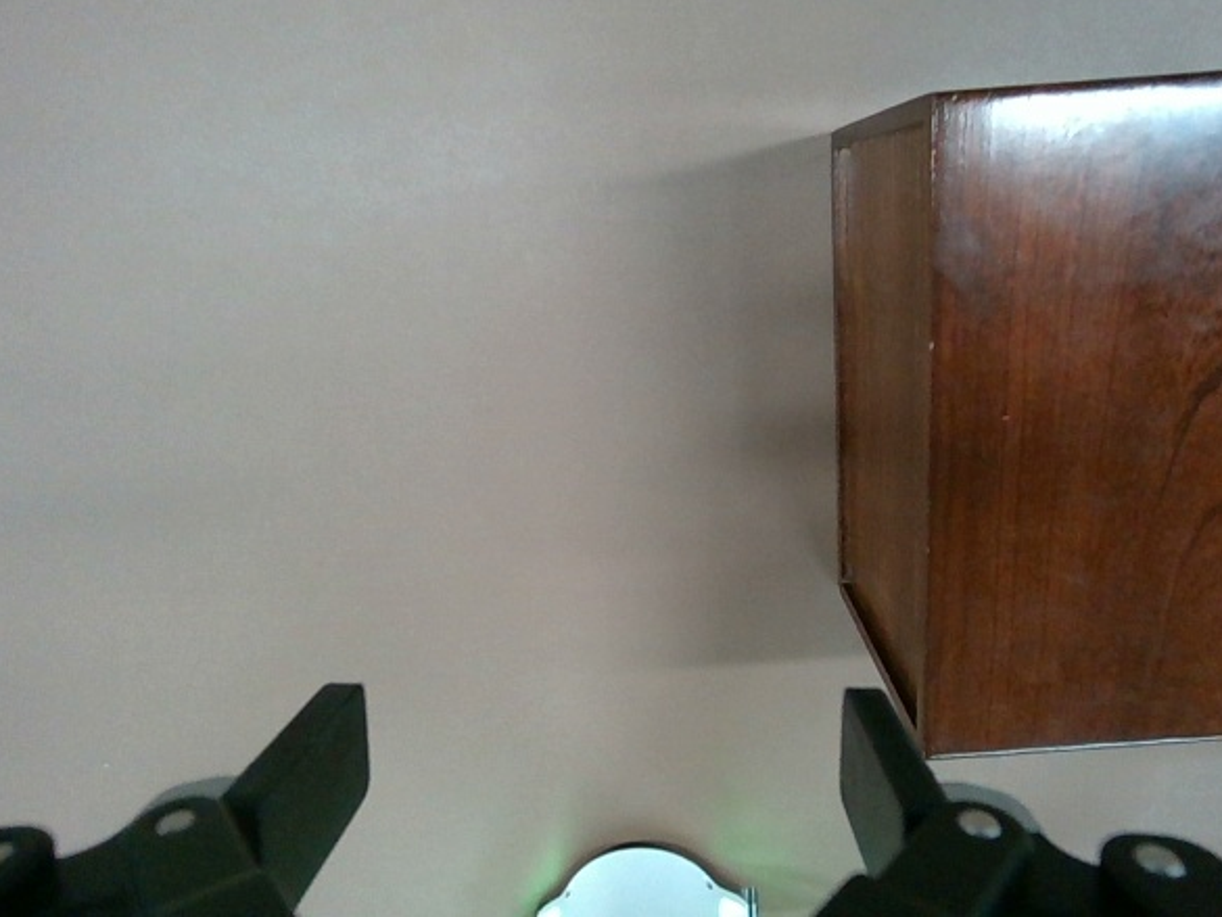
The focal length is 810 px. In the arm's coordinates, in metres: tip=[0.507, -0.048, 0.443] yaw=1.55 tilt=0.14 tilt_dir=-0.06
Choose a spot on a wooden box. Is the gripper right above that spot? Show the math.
Wooden box: pixel (1076, 264)
Spot straight below the gripper: (643, 373)
Gap right in the picture ≈ 0.205 m
Gap up in the picture ≈ 0.084 m
Picture right, in the arm's axes = (cos(yaw), sin(yaw)) = (cos(1.55), sin(1.55)) = (0.021, 1.000)
Picture up, in the arm's axes = (-sin(yaw), cos(yaw)) = (-1.000, 0.021)
Move = gap right × picture right + gap up × picture up = 0.205 × (0.021, 1.000) + 0.084 × (-1.000, 0.021) = (-0.080, 0.207) m
Goal = tip + move = (0.507, -0.048) + (-0.080, 0.207) = (0.427, 0.159) m
Length of the move = √((-0.080)² + 0.207²) = 0.222 m
Lined up (within 0.02 m)? 0.222 ≥ 0.02, so no
